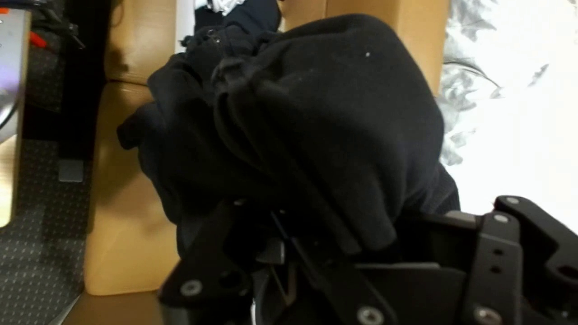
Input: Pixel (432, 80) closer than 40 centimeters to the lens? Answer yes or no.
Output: no
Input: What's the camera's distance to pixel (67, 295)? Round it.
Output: 126 centimeters
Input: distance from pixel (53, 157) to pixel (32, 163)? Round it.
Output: 7 centimeters
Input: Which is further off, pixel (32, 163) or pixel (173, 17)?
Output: pixel (32, 163)
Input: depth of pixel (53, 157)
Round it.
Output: 123 centimeters
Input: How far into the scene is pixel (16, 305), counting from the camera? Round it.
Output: 121 centimeters
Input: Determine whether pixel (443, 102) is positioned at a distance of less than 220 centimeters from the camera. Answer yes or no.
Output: yes
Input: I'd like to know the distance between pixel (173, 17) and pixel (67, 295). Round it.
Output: 111 centimeters
